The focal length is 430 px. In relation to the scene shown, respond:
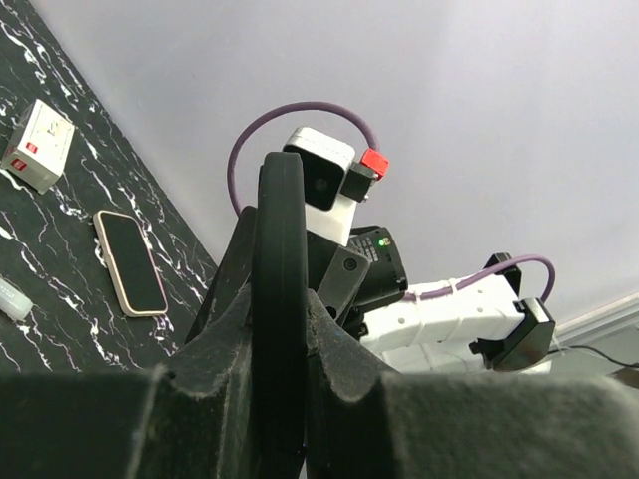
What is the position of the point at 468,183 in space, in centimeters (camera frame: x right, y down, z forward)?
(24.8, -9.4, 74.3)

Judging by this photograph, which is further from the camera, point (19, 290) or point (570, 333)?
point (570, 333)

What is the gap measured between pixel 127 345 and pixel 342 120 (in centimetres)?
47.9

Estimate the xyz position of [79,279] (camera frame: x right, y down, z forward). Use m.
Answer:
(-0.274, 0.046, 0.470)

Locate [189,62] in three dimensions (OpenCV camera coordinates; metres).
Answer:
(-0.221, -0.301, 0.717)

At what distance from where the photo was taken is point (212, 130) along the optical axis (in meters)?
0.749

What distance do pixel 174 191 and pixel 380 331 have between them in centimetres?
51.8

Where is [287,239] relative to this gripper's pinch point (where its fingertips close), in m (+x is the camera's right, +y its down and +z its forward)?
(0.006, -0.019, -0.051)

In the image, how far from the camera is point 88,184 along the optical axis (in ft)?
1.871

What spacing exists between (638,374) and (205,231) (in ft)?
2.537

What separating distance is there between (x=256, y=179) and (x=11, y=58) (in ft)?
1.311

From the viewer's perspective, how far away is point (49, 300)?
1.377 feet

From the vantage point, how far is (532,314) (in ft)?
1.461

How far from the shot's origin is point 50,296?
1.389ft

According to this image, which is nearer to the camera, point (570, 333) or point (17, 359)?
point (17, 359)

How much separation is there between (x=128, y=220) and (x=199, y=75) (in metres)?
0.291

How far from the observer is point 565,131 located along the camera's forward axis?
706mm

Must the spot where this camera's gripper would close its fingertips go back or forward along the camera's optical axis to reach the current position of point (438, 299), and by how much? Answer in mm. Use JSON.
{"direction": "forward", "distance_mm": 293}

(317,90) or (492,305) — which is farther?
(317,90)

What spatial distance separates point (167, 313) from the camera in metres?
0.581

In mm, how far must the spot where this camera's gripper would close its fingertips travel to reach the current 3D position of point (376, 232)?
215

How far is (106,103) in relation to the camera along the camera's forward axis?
0.737m

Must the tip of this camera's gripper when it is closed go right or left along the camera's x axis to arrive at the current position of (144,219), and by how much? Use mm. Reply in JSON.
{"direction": "left", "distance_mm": 257}

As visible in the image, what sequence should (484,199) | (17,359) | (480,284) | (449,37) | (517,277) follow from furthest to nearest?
(484,199), (449,37), (517,277), (480,284), (17,359)

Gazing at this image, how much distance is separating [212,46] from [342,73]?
222mm

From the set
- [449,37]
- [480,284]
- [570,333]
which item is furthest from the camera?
[570,333]

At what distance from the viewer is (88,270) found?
0.490 meters
